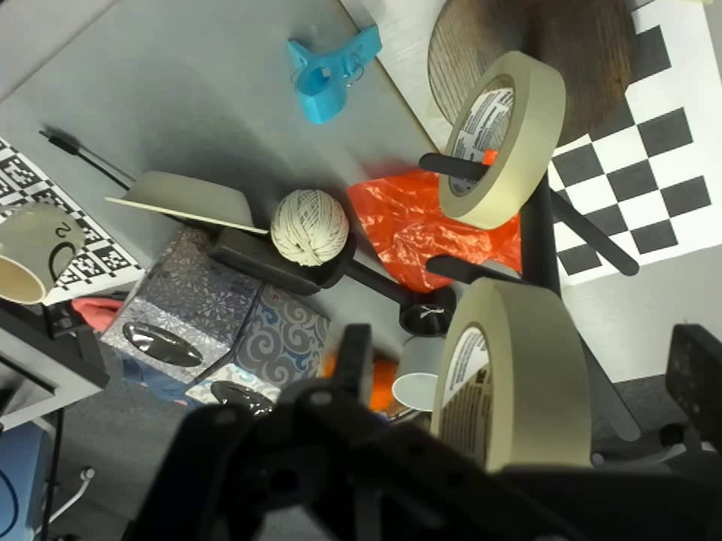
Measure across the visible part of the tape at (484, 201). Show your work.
Actual size ≈ 10.4 cm
Opposite edges: (470, 225), (534, 60)
Size in the image = √((534 − 470)² + (225 − 60)²) = 177 px
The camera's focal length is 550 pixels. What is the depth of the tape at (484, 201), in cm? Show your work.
Distance from the camera = focal length × actual size ÷ size in the image = 550 × 10.4 ÷ 177 = 32.3 cm
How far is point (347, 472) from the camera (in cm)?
10.0
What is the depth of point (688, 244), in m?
0.598
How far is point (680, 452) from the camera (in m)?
2.177
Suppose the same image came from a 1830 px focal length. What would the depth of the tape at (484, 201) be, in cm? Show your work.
Distance from the camera = focal length × actual size ÷ size in the image = 1830 × 10.4 ÷ 177 = 107.5 cm
